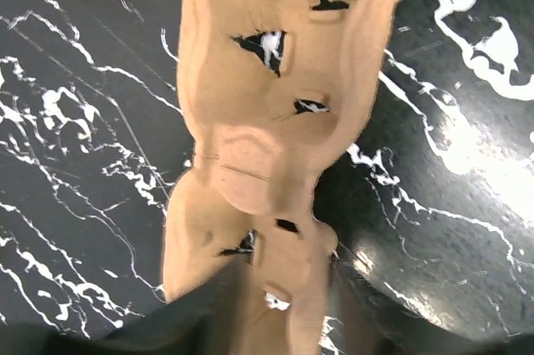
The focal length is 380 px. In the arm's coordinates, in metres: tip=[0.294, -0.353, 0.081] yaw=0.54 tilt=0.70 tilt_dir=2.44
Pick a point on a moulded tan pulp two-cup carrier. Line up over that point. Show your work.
Moulded tan pulp two-cup carrier: at (281, 56)
Spot straight below the gripper: (322, 228)
Gap right in the image ~ -0.022 m
Gap up in the image ~ 0.090 m
Image right, in the arm's axes = (cos(yaw), sin(yaw)) = (cos(0.54), sin(0.54)) = (0.858, 0.514)
Image up, in the arm's axes = (-sin(yaw), cos(yaw)) = (-0.514, 0.858)
Move = gap right * image right + gap up * image up = -0.022 * (0.858, 0.514) + 0.090 * (-0.514, 0.858) = (-0.065, 0.066) m
New position = tip + move = (0.294, -0.353) + (-0.065, 0.066) = (0.229, -0.287) m
Length of the move = sqrt((-0.065)**2 + 0.066**2) = 0.093 m
Lined up before moving (within 0.02 m)? 0.093 >= 0.02, so no
